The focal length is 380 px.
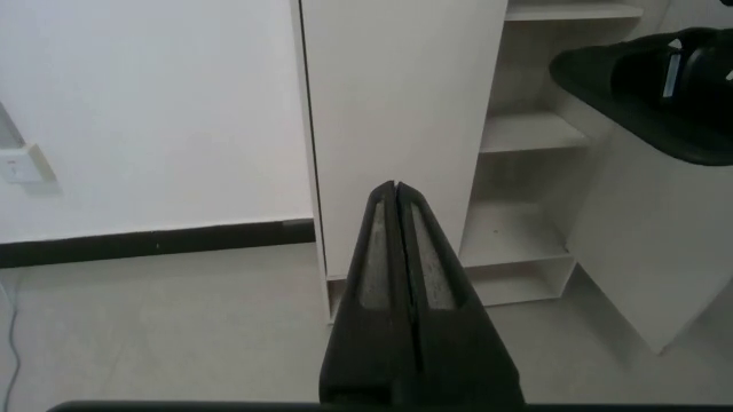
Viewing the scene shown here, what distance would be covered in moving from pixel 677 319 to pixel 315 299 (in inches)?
21.57

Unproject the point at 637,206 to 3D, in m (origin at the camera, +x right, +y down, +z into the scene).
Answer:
(0.377, -0.005, 0.504)

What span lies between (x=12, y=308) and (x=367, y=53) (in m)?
0.795

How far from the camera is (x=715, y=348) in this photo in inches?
25.32

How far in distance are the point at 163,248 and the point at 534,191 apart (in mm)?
766

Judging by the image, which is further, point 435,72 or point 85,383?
point 85,383

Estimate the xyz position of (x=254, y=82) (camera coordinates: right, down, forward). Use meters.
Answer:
(-0.185, -0.215, 0.623)

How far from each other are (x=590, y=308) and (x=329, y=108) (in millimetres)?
630

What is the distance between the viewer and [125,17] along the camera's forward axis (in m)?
0.551

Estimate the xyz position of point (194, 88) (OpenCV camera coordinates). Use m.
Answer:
(-0.284, -0.203, 0.616)

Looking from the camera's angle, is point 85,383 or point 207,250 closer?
point 85,383

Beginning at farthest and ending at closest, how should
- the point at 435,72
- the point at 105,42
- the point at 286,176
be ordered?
1. the point at 286,176
2. the point at 105,42
3. the point at 435,72

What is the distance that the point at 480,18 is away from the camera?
39.6 centimetres

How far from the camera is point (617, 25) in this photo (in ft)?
1.663

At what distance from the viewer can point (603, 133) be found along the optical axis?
1.798 feet

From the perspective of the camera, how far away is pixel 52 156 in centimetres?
63.8

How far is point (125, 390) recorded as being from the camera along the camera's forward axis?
57.2cm

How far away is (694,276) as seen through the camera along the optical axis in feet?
1.434

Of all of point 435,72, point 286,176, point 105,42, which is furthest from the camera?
point 286,176

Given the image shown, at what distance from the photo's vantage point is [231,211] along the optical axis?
2.452 feet

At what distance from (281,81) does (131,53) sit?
233mm

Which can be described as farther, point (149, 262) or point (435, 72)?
point (149, 262)

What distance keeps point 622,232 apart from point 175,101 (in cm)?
73.4
